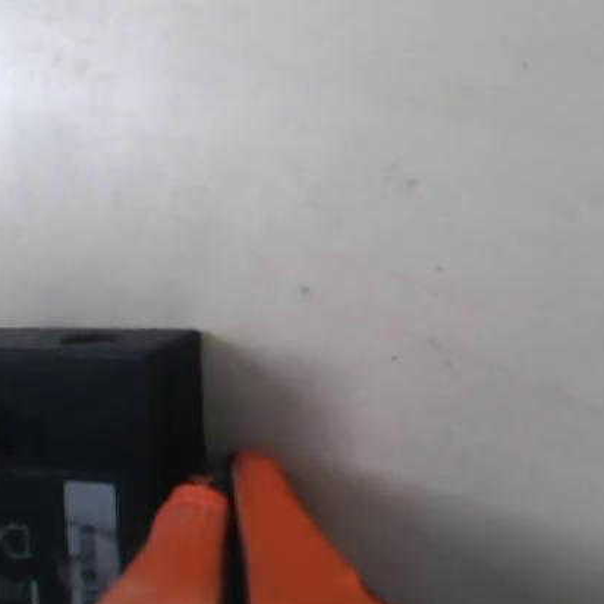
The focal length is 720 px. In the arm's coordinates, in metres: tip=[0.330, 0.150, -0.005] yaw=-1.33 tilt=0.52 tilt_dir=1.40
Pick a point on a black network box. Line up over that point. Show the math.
Black network box: pixel (37, 446)
Spot straight below the gripper: (265, 499)
Gap right in the picture ≈ -0.030 m
Gap up in the picture ≈ 0.012 m
Picture right, in the arm's axes = (cos(yaw), sin(yaw)) = (cos(-1.33), sin(-1.33)) = (0.238, -0.971)
Picture up, in the arm's axes = (-sin(yaw), cos(yaw)) = (0.971, 0.238)
Move = gap right × picture right + gap up × picture up = -0.030 × (0.238, -0.971) + 0.012 × (0.971, 0.238) = (0.005, 0.032) m
New position = tip + move = (0.330, 0.150) + (0.005, 0.032) = (0.335, 0.182) m
Length of the move = √(0.005² + 0.032²) = 0.032 m
Lined up before moving (within 0.02 m)? 0.032 ≥ 0.02, so no
